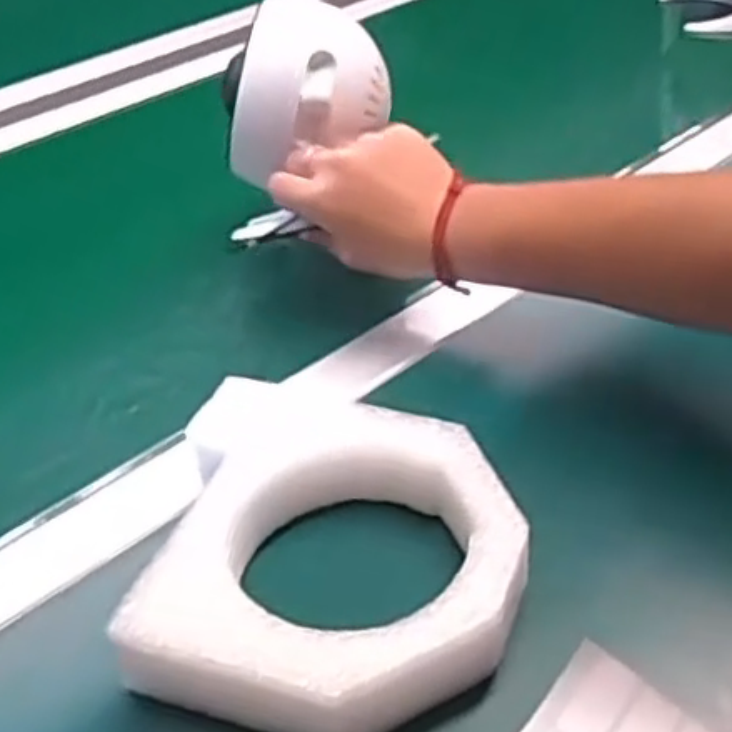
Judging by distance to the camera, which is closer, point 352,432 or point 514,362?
point 352,432

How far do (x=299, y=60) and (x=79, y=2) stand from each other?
33.42 inches

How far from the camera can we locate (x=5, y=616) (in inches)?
17.69

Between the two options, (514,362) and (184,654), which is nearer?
(184,654)

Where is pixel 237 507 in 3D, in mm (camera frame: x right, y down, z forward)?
(-53, 60, 433)

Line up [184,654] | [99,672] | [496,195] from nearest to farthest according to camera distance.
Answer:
[184,654], [99,672], [496,195]

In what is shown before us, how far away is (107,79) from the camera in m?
0.926

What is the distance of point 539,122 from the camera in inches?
42.77

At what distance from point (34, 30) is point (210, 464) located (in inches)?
39.88

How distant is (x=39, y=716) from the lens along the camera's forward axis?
1.353 feet

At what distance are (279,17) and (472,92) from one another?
1.788 ft

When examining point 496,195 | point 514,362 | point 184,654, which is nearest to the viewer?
point 184,654

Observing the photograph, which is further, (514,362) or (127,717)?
(514,362)

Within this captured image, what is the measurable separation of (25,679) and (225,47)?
68.6 cm

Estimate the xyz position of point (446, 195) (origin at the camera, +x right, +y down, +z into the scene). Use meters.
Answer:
(0.044, -0.092, 0.537)

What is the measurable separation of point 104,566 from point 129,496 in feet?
0.123

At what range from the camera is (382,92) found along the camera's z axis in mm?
599

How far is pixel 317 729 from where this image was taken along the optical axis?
371mm

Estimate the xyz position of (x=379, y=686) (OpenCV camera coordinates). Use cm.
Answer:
(0.6, 11.4, 36.2)

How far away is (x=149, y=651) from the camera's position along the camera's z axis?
15.03 inches

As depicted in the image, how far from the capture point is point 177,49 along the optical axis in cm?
97.1

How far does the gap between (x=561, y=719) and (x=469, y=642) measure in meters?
0.043

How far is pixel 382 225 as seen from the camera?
53.2 centimetres
